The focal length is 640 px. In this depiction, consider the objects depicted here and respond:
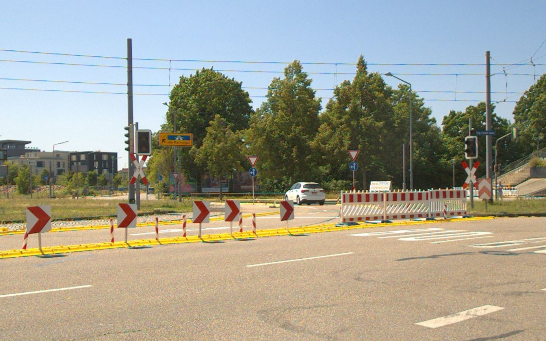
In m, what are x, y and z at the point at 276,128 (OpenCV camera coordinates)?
(0.34, -3.86, 60.92)

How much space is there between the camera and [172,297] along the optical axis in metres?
7.95

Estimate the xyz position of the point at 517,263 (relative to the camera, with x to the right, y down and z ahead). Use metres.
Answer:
(4.34, 1.57, 11.37)

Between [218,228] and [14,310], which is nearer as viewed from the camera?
[14,310]

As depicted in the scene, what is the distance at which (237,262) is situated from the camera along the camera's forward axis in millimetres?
11202

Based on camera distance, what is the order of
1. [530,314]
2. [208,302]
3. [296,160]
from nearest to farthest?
[530,314], [208,302], [296,160]

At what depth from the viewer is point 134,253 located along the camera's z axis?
12.4m

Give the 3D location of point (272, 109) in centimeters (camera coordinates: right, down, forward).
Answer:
(-7, -571, 6250)

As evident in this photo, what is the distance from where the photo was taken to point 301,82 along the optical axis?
207ft

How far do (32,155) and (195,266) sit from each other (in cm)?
4347

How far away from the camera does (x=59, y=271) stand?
10081 millimetres

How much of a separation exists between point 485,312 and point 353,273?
3.00 m

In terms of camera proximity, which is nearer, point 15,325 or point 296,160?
point 15,325

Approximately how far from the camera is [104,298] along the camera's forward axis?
7.96 m

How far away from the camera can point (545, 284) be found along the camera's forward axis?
30.0 feet

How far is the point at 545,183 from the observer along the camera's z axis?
68015 mm

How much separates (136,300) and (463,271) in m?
5.34

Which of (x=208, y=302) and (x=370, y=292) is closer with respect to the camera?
(x=208, y=302)

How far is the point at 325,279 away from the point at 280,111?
5207 centimetres

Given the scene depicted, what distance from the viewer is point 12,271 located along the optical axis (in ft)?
32.8

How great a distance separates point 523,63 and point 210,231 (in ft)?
71.2

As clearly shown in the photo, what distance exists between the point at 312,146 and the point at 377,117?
681 centimetres

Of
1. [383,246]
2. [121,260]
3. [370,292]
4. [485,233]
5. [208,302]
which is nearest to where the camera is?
[208,302]
